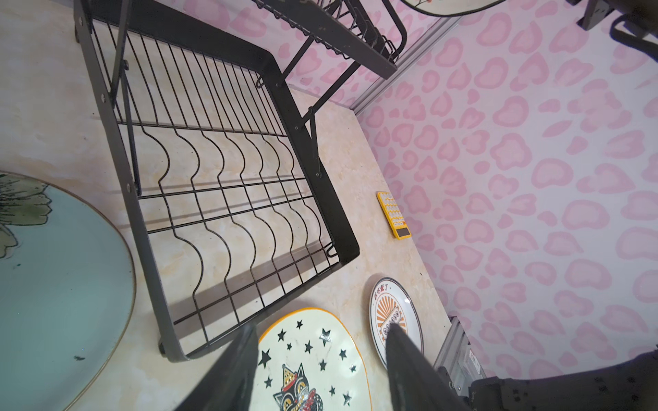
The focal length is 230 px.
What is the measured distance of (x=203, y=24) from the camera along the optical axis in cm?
35.4

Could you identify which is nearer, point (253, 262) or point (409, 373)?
point (409, 373)

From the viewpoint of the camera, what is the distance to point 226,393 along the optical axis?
0.06 m

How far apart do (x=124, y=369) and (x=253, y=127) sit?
0.35 meters

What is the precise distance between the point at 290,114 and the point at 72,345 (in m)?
0.41

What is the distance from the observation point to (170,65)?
0.35 meters

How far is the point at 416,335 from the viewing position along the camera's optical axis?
1.650ft

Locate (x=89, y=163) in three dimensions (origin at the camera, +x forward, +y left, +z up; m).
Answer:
(0.248, 0.249, 0.042)

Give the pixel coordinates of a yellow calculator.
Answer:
(393,215)

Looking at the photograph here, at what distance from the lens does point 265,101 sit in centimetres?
48.4

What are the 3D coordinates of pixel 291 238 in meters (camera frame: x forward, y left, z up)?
(0.387, 0.050, -0.052)

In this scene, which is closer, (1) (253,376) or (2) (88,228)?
(1) (253,376)

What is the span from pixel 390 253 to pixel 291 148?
1.151 feet

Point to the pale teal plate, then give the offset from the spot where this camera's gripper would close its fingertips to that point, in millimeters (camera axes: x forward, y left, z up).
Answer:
[64, 266], offset (115, 232, -1)

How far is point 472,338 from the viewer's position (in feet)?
2.29

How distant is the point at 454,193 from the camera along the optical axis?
69.2 cm

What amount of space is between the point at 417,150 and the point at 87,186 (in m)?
0.77

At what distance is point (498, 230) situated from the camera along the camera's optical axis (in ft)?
2.08

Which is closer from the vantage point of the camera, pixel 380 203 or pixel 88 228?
pixel 88 228
